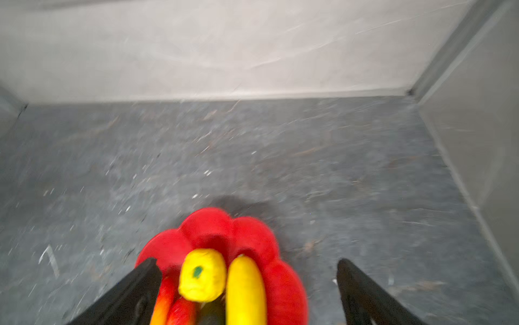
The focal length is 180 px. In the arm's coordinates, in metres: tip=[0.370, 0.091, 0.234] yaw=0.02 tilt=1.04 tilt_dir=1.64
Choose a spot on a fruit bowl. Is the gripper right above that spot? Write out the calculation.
Fruit bowl: at (208, 229)
Spot straight below the gripper: (263, 278)
Error right in the picture ~ -0.088 m
Error up in the picture ~ 0.065 m
Picture right, in the arm's axes = (cos(yaw), sin(yaw)) = (cos(0.02), sin(0.02)) = (1.000, 0.020)
Picture up, in the arm's axes = (-sin(yaw), cos(yaw)) = (-0.020, 1.000)
Move = error right * picture right + error up * picture up = -0.088 * (1.000, 0.020) + 0.065 * (-0.020, 1.000) = (-0.089, 0.063) m
New position = tip + move = (0.370, 0.091) + (-0.089, 0.063) = (0.281, 0.154) m
Length of the move = sqrt((-0.089)**2 + 0.063**2) = 0.109 m
Lined up (within 0.02 m)? 0.109 >= 0.02, so no
